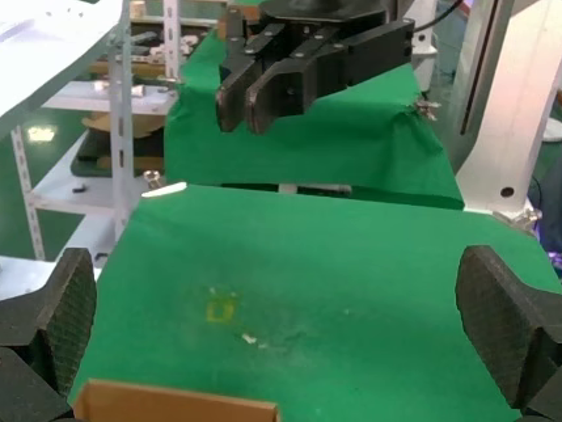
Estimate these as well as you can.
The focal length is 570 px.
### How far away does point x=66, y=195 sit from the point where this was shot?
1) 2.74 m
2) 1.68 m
2

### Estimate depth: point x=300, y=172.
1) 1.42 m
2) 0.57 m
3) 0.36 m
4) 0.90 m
1

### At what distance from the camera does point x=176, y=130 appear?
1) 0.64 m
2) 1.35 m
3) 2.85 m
2

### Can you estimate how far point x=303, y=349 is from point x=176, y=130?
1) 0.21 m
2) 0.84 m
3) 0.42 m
2

